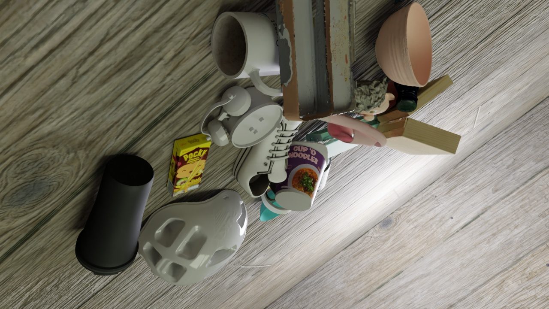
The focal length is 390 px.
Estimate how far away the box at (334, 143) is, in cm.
95.6
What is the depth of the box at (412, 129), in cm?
95.7
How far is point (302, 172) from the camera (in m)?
0.821
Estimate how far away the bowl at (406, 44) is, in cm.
74.1
